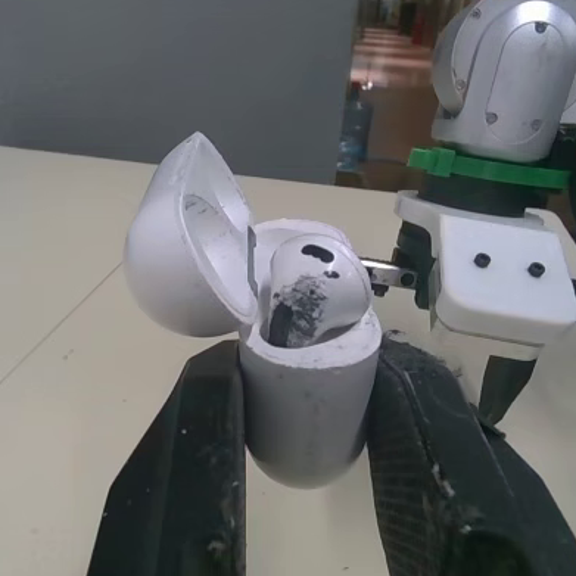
Q: If a pan meant to centre the lid went the right way but far too far, which edge of the view would the lid drift toward, left or right? Format: JSON
A: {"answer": "right"}
Q: If the image centre were the origin and the x-axis pointed right, would the lid's x value be positive or negative? Format: JSON
A: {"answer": "negative"}
